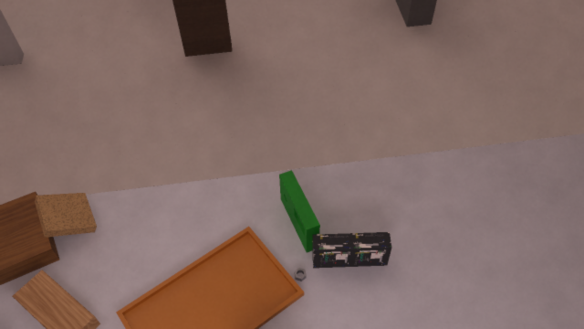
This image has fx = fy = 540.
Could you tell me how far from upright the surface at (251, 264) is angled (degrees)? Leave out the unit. 90
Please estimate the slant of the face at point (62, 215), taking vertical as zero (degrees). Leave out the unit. 60
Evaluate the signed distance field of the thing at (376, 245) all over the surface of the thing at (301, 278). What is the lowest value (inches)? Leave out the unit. 0.6
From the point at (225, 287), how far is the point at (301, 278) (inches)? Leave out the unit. 5.2
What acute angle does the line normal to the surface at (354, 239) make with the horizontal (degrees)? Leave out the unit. 90
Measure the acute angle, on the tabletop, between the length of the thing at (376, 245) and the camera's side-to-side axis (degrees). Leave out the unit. 2
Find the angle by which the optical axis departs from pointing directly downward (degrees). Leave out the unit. 38
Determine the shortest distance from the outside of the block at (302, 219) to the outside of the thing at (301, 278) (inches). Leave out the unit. 1.4
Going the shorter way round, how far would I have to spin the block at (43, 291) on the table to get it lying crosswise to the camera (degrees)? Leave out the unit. 37
